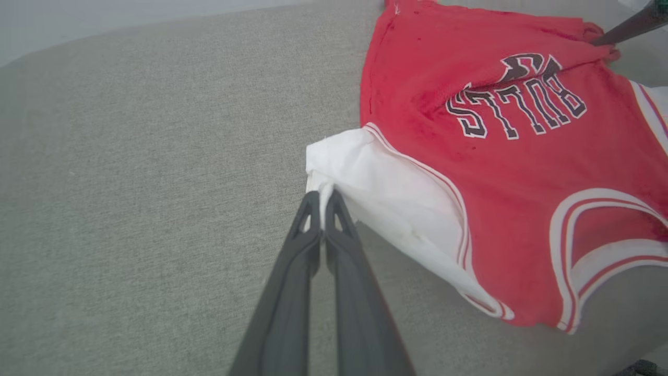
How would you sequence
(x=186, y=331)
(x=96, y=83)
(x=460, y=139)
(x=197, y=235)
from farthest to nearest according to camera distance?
1. (x=96, y=83)
2. (x=460, y=139)
3. (x=197, y=235)
4. (x=186, y=331)

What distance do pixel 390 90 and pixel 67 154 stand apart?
29.7 cm

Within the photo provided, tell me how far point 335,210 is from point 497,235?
0.15 meters

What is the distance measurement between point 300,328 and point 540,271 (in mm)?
194

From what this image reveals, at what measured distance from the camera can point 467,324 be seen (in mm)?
169

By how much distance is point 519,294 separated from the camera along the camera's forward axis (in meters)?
0.17

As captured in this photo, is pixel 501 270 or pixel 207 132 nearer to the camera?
pixel 501 270

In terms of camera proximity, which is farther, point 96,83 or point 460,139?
point 96,83

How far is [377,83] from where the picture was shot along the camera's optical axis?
25.2cm

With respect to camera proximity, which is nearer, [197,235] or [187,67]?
[197,235]

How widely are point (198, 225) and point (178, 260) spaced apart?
26 mm

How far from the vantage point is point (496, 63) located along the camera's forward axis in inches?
9.99

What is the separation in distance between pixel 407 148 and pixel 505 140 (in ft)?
0.30

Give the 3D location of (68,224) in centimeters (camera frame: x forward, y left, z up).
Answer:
(18.1, 19.9, -3.3)

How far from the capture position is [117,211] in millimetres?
186

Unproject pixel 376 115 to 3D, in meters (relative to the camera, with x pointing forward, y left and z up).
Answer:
(0.233, -0.040, 0.060)

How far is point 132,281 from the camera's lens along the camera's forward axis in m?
0.17

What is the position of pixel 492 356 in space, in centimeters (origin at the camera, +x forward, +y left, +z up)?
(16.1, -10.5, -11.6)

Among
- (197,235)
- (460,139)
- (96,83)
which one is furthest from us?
(96,83)

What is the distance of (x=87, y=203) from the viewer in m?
0.19

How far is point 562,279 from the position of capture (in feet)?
0.55

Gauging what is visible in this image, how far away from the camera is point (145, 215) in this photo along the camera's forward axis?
0.18 meters

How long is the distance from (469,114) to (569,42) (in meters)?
0.20
